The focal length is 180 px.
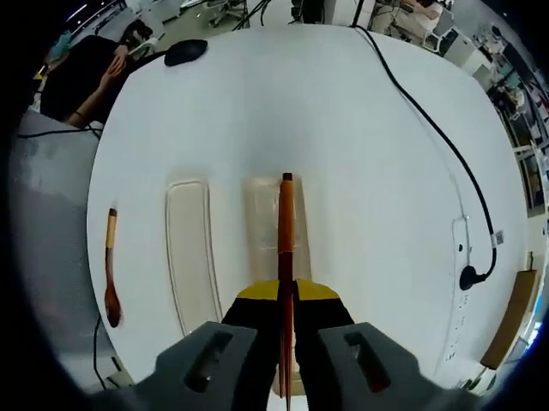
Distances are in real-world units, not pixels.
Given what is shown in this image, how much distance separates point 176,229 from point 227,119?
0.14m

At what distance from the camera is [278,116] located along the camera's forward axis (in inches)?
7.56

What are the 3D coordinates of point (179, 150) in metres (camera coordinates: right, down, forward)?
(-0.125, -0.061, 0.187)

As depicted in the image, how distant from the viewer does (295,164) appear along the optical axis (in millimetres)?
179

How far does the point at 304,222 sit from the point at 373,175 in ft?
0.29

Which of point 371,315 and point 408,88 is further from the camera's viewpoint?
point 408,88

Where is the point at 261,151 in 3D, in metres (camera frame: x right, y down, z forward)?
(-0.023, -0.052, 0.183)

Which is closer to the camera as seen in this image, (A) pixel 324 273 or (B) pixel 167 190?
(A) pixel 324 273

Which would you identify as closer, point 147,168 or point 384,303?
point 384,303

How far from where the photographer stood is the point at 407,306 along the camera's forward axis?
144mm

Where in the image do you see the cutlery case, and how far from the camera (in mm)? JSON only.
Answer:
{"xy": [261, 230], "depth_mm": 163}

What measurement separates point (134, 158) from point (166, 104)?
9.7cm

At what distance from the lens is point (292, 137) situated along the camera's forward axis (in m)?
0.19

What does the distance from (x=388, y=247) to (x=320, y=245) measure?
0.240 ft

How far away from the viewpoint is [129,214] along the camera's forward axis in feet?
0.56

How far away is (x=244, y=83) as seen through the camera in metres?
0.21

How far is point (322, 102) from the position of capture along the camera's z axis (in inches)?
7.73

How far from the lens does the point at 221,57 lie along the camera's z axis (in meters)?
0.23

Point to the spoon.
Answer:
(111,278)
